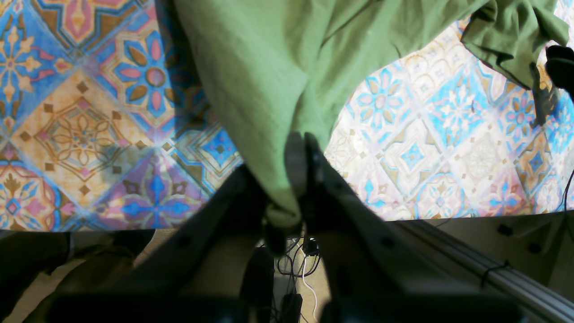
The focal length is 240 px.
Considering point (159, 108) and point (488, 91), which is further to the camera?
point (488, 91)

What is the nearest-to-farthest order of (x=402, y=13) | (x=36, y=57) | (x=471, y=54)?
(x=36, y=57) → (x=402, y=13) → (x=471, y=54)

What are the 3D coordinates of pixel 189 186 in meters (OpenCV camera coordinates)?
(-0.105, 0.023, 0.249)

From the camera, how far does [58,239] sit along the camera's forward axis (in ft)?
2.563

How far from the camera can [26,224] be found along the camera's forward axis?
219 mm

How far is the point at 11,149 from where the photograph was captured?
0.671 feet

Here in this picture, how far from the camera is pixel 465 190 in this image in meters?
0.361

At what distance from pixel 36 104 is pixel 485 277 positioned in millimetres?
605

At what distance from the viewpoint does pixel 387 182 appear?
1.050 ft

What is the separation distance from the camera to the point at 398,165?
0.320 meters

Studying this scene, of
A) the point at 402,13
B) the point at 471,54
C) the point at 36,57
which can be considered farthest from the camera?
the point at 471,54

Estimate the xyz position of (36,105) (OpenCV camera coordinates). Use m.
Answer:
(-0.216, -0.050, 0.203)

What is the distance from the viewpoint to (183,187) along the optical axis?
24.8 centimetres

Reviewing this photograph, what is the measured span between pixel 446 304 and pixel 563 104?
544mm

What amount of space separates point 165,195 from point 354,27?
24.9cm

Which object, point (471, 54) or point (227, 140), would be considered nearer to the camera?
point (227, 140)

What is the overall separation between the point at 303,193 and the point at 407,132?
0.265 meters

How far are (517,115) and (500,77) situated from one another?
0.069 m

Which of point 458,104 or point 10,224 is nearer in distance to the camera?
point 10,224

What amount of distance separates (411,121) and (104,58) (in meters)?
0.335

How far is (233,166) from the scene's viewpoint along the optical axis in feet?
0.848

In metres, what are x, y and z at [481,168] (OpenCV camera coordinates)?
(0.283, 0.006, 0.360)

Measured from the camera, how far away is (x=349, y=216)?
72 millimetres
